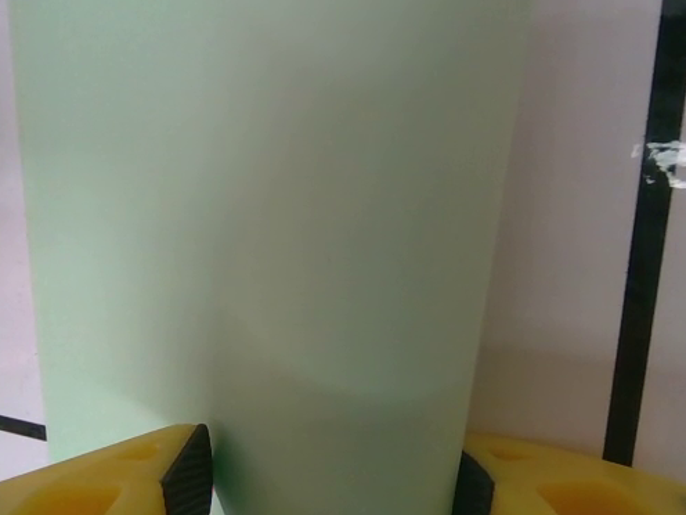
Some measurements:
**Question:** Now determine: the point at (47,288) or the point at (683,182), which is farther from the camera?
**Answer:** point at (47,288)

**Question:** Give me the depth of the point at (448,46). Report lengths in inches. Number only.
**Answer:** 2.6

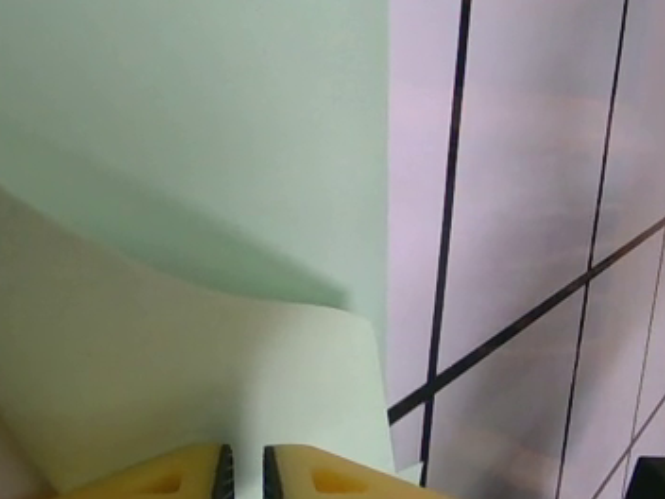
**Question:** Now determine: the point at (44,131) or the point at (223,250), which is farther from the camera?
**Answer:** point at (223,250)

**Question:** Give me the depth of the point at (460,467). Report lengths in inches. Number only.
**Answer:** 7.0

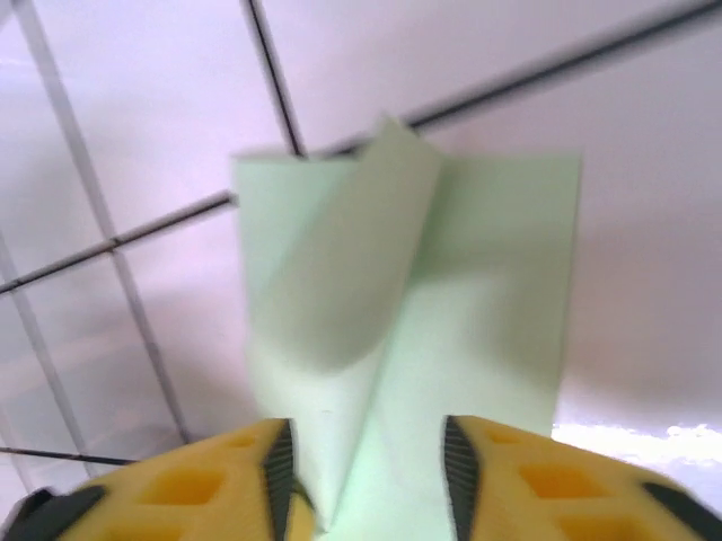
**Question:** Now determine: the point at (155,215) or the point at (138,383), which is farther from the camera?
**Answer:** point at (138,383)

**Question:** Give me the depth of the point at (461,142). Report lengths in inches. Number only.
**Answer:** 3.8

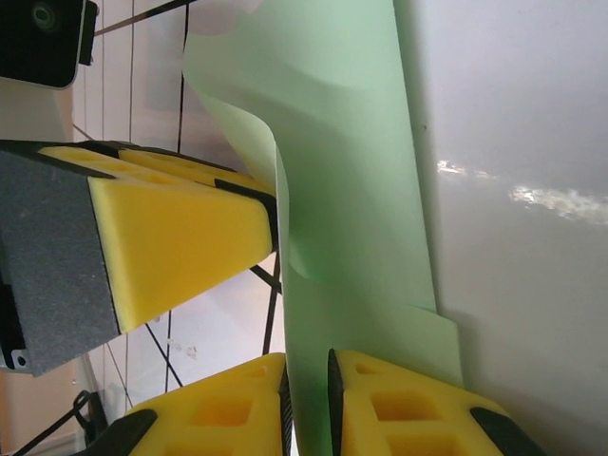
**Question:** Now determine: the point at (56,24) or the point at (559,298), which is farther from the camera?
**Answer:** point at (56,24)

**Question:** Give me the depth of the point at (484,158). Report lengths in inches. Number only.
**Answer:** 2.8

